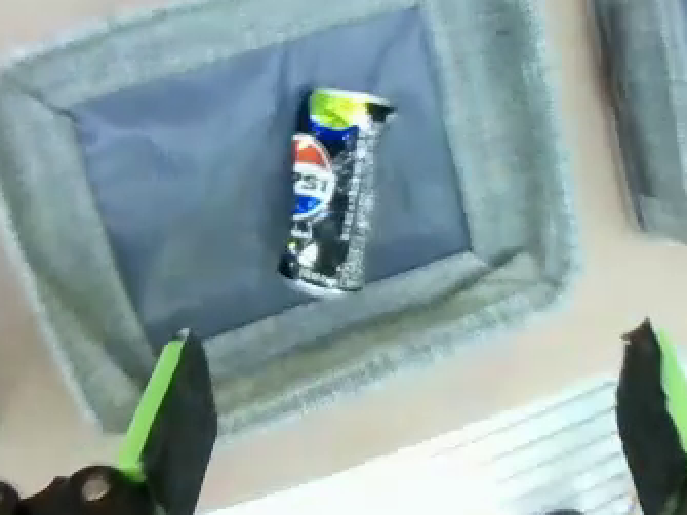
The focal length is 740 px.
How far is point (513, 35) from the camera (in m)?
0.407
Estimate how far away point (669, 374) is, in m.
0.116
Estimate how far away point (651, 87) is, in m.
0.430
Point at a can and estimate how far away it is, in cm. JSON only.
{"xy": [339, 126], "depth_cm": 39.1}
